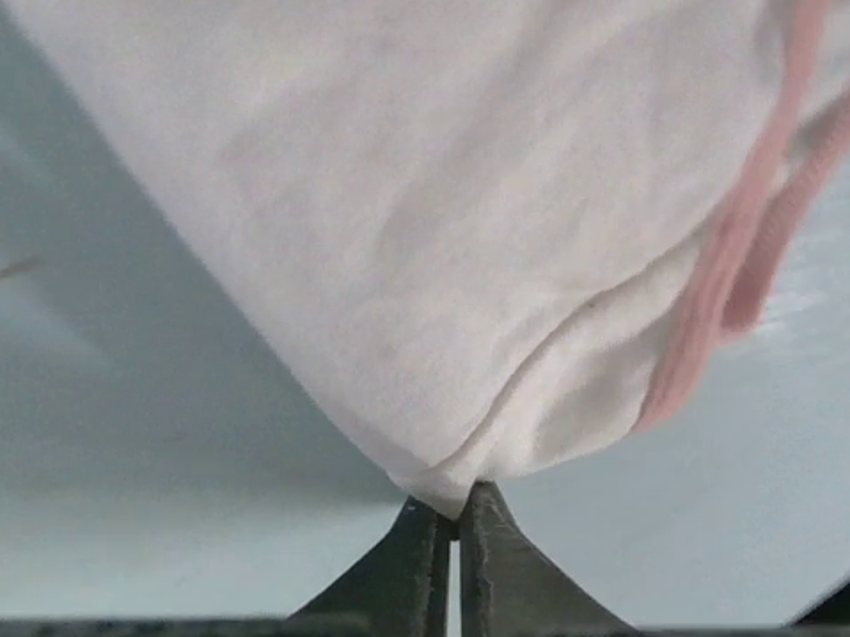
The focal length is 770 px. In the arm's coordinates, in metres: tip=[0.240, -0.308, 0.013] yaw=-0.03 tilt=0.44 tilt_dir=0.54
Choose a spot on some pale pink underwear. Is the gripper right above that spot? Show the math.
Pale pink underwear: at (756, 224)
Spot straight below the gripper: (452, 475)
Offset right in the image ≈ 0.057 m
Offset up in the image ≈ 0.047 m
Image right, in the arm's axes = (cos(yaw), sin(yaw)) = (cos(-0.03), sin(-0.03)) = (1.000, -0.030)
Image up, in the arm's axes = (-sin(yaw), cos(yaw)) = (0.030, 1.000)
Move = offset right * image right + offset up * image up = 0.057 * (1.000, -0.030) + 0.047 * (0.030, 1.000) = (0.058, 0.045) m
Goal = tip + move = (0.240, -0.308) + (0.058, 0.045) = (0.298, -0.263) m
Distance to move = sqrt(0.058^2 + 0.045^2) = 0.073 m
Lined up (within 0.02 m)? 0.073 >= 0.02, so no
